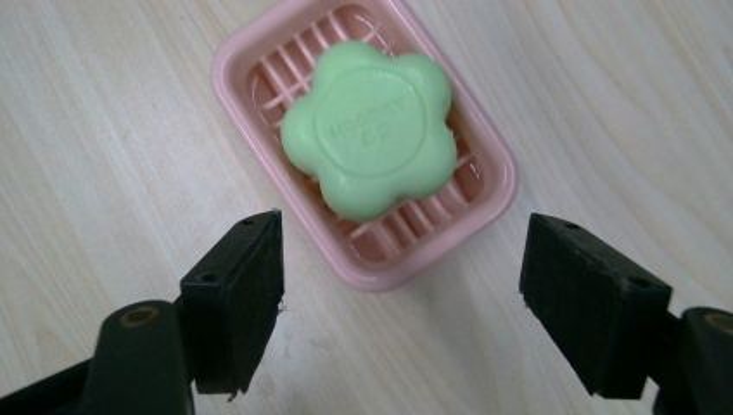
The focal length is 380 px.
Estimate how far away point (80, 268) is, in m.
0.18
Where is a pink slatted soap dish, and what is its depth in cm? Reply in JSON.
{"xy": [490, 173], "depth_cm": 15.3}
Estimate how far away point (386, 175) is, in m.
0.13
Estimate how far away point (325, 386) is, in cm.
17.7
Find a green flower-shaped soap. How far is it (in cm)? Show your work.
Position in the image: (370, 132)
Endpoints: (318, 59), (432, 194)
Size in pixels = sqrt((432 - 318)^2 + (194 - 59)^2) = 177 px
Physical size: about 6.3 cm
Depth = focal length * physical size / size in pixels = 380 * 6.3 / 177 = 13.5 cm
